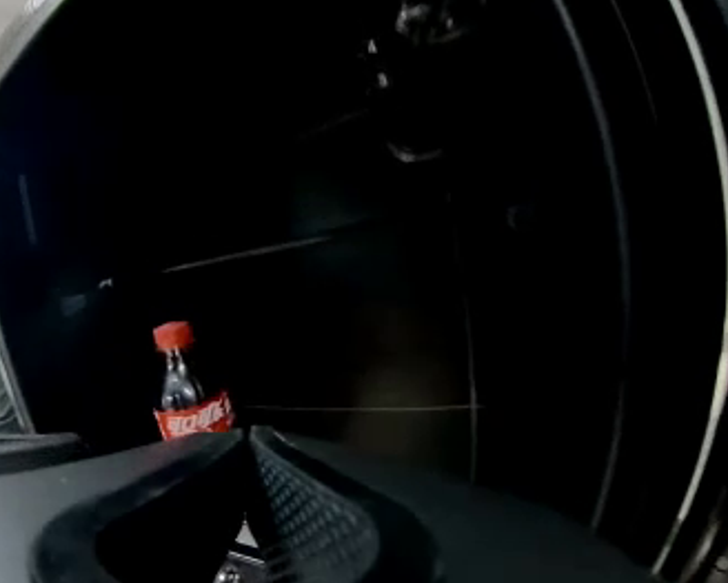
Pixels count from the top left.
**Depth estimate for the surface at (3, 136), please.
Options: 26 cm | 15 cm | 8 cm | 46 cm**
15 cm

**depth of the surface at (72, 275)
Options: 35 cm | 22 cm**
22 cm

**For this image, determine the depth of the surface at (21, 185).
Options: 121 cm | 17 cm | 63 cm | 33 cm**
17 cm

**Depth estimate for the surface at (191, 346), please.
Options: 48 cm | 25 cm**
25 cm

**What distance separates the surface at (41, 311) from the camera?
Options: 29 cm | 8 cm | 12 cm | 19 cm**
19 cm

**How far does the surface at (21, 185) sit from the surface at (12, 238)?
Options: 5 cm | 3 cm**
5 cm

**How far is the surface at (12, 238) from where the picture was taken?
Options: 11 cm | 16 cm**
16 cm

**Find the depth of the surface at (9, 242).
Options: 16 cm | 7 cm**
16 cm

